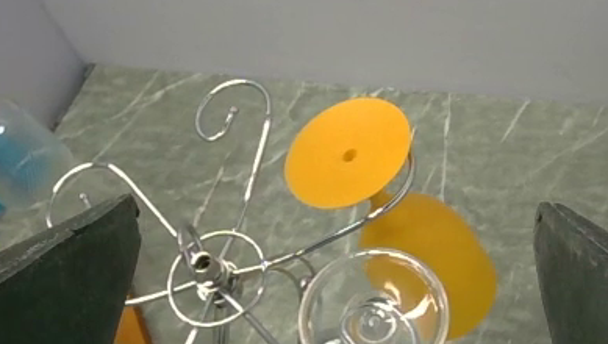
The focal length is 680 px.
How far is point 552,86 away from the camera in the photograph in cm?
73.5

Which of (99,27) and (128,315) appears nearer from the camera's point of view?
(128,315)

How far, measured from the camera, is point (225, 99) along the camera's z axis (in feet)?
2.97

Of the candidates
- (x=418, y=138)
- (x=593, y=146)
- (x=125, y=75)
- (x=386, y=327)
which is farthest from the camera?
(x=125, y=75)

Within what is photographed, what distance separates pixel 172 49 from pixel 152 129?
0.11 metres

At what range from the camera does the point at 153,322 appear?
0.76 metres

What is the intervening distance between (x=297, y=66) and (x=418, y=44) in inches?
6.96

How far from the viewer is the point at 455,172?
74.0 cm

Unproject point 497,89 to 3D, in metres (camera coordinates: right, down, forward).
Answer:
(0.227, -0.096, 0.774)

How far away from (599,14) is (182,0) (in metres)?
0.49

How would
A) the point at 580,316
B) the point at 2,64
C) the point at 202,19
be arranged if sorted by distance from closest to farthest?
the point at 580,316
the point at 202,19
the point at 2,64

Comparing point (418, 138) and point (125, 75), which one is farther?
point (125, 75)

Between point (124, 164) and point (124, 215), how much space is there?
0.78 m

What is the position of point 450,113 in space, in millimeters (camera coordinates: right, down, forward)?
(173, -69, 784)

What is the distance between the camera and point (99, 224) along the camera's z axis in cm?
13.2

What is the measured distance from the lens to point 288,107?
0.87m

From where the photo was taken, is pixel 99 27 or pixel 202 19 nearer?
pixel 202 19

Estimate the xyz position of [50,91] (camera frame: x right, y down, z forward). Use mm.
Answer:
(-361, -117, 997)

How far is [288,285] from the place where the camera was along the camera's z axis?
2.402 ft

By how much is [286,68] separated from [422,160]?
231 mm

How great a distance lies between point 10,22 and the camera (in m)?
0.92

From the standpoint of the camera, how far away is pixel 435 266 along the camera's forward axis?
421 mm

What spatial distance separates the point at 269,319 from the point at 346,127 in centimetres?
37.8
